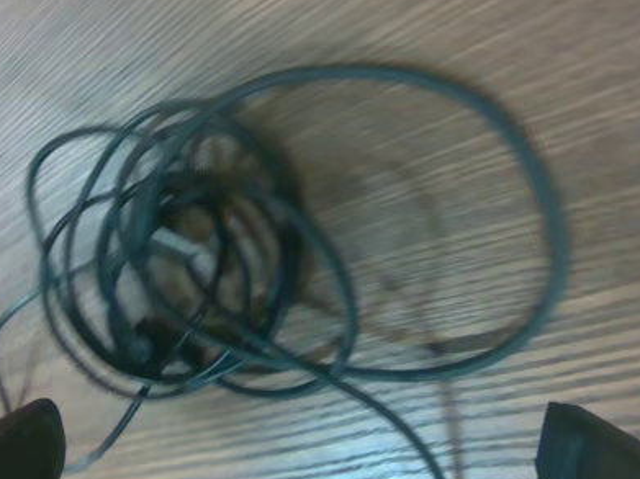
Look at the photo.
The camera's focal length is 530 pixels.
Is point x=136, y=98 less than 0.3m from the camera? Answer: Yes
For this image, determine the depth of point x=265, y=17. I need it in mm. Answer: 178mm
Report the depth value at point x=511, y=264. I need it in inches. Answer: 6.1in
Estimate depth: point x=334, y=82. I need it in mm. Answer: 171mm
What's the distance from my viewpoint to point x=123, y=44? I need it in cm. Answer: 21.1cm
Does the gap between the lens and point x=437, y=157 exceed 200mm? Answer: No
